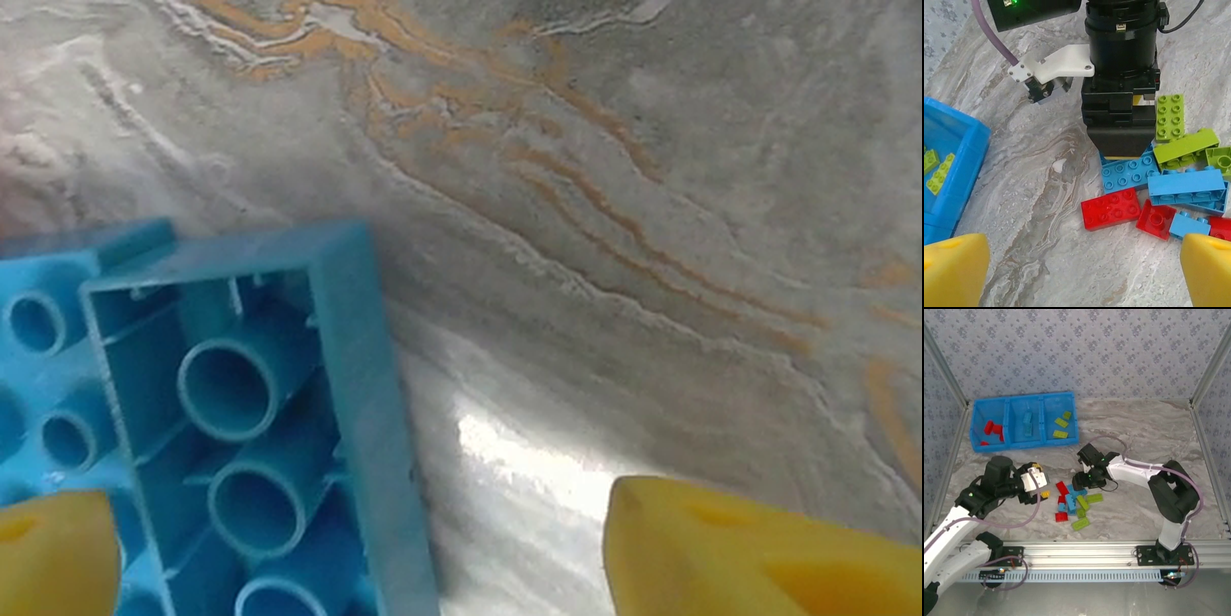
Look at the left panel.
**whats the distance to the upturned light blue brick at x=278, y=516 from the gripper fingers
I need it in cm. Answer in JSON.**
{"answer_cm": 1.3}

